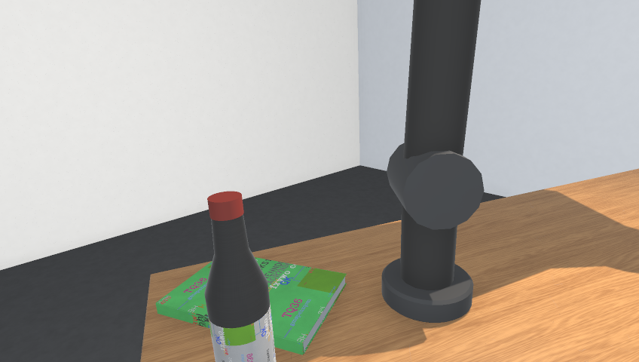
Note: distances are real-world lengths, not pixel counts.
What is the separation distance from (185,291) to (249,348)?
0.860 feet

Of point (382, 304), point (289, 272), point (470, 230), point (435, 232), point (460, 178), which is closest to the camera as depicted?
point (460, 178)

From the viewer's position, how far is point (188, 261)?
259.4 cm

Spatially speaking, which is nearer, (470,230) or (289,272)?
(289,272)

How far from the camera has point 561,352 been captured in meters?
0.432

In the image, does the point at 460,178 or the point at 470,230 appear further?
the point at 470,230

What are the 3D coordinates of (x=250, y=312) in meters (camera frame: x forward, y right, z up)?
(0.331, -0.063, -0.120)

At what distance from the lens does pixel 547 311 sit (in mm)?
504

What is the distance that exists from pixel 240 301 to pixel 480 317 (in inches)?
13.72

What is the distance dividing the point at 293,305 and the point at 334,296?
67 mm

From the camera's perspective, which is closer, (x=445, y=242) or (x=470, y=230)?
(x=445, y=242)

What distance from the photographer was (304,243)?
0.734 meters

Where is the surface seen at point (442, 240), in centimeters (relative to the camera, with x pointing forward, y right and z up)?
(48.2, 16.4, -8.0)

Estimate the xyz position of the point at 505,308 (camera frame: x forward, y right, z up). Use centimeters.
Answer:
(51.4, 26.3, -18.0)

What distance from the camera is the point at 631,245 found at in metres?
0.665

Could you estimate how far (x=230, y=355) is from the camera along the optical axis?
33.9 centimetres

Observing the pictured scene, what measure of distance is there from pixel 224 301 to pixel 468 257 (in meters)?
0.482

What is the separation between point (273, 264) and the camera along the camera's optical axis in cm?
62.6

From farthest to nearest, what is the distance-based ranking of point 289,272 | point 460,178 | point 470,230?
1. point 470,230
2. point 289,272
3. point 460,178

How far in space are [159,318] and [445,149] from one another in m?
0.463

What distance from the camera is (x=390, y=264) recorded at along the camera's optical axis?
1.888ft

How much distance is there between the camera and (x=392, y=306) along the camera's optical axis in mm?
516

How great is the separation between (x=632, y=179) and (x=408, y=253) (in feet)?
3.000
